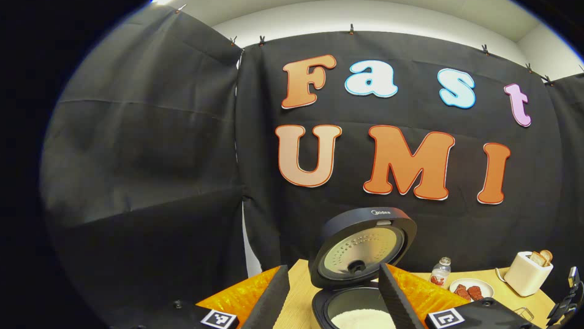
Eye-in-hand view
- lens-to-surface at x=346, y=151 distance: 772 mm
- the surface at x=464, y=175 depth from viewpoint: 565 mm
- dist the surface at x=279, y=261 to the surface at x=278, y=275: 1051 mm
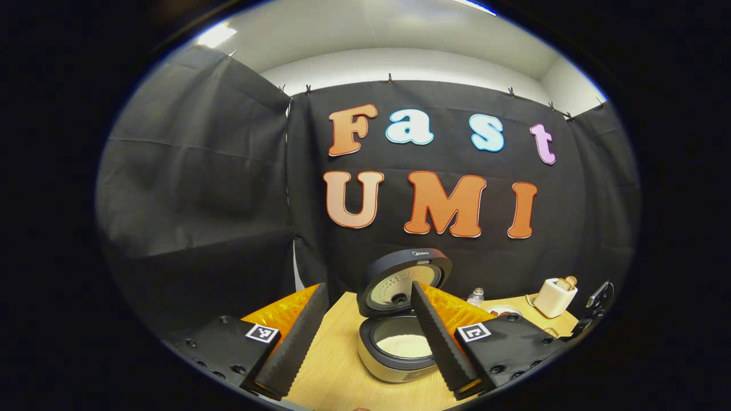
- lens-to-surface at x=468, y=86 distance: 689 mm
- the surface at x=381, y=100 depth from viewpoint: 824 mm
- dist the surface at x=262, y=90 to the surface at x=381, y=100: 681 mm
